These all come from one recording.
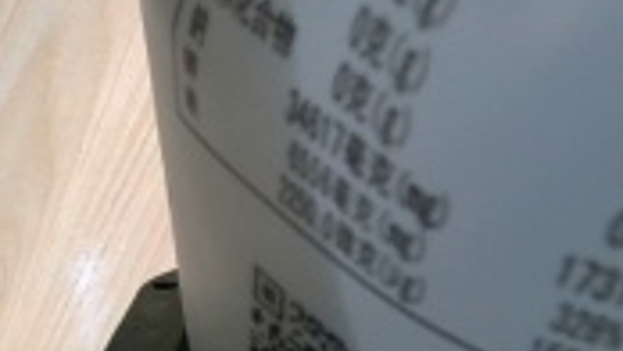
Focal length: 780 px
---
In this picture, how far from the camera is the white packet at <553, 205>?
47 mm
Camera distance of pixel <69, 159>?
249 mm
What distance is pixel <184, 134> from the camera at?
63 mm
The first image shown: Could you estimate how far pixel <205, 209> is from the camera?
66 mm
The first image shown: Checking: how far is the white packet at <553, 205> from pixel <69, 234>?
244 mm
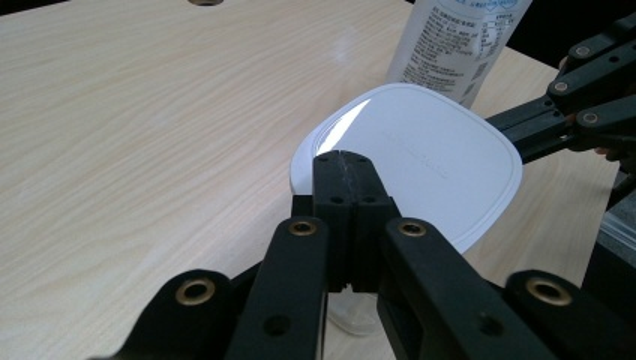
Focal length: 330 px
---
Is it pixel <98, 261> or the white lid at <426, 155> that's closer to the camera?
The white lid at <426, 155>
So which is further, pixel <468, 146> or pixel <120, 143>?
Pixel <120, 143>
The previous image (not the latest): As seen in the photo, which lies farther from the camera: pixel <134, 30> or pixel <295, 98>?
Pixel <134, 30>
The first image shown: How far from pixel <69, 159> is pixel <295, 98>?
210 mm
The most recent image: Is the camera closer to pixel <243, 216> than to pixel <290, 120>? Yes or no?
Yes
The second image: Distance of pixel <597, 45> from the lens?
162 mm
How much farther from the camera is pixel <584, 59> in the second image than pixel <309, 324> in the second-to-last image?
99 mm
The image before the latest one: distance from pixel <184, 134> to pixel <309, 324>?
18 mm
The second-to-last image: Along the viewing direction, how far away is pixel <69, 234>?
269 mm
